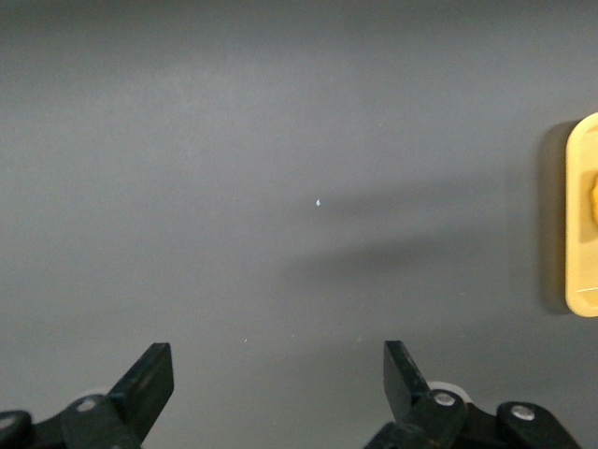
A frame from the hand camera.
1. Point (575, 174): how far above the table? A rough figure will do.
Approx. 2 cm
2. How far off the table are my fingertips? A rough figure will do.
Approx. 31 cm
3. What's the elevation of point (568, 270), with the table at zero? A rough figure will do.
Approx. 2 cm
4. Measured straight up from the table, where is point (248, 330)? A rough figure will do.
Approx. 0 cm
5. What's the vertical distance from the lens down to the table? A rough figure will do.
Approx. 46 cm
